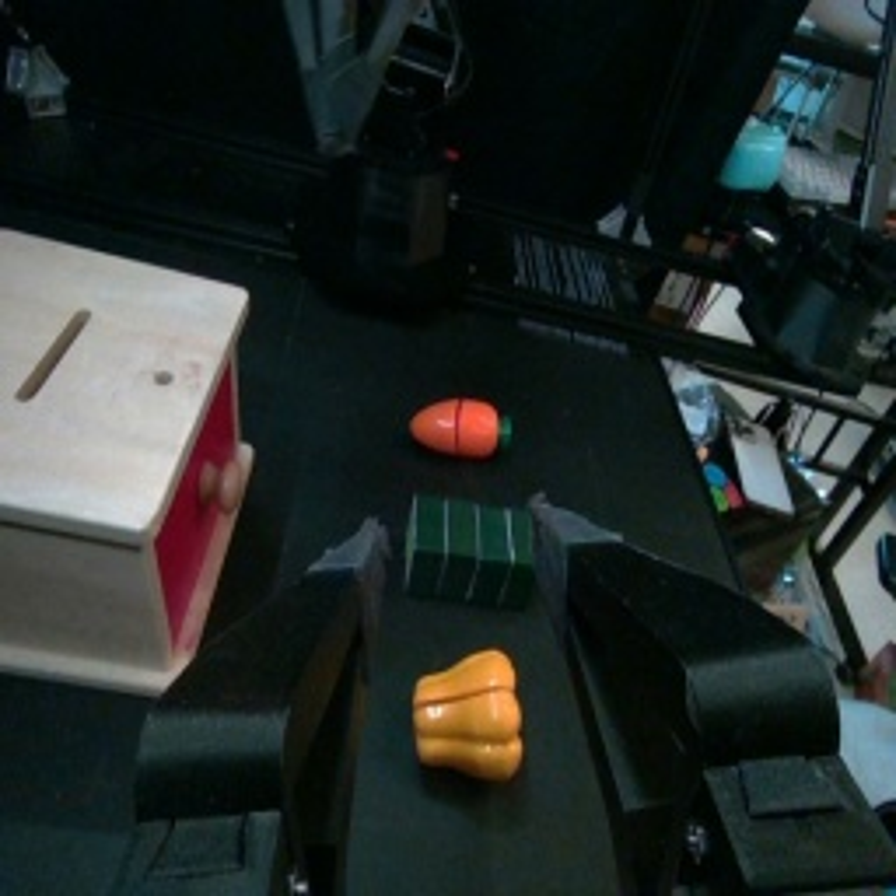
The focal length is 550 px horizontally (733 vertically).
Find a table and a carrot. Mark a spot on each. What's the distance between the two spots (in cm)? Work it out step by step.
Table: pixel (316, 351), depth ≈ 47.2 cm
Carrot: pixel (460, 428), depth ≈ 41.7 cm
Offset in the image plane ≈ 13.3 cm
Depth offset = 47.2 - 41.7 = 5.5 cm
Straight-line distance = √(offset in the image plane² + depth offset²) = √(13.3² + 5.5²) = 14.4 cm
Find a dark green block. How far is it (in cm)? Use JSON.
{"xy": [467, 547], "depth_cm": 33.9}
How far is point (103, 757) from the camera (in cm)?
26.5
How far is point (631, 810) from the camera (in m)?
0.10
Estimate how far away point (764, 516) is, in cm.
74.3
